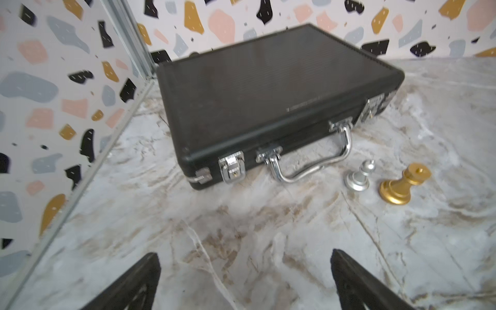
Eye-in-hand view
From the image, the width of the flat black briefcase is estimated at twenty-nine centimetres.
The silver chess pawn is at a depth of twenty centimetres.
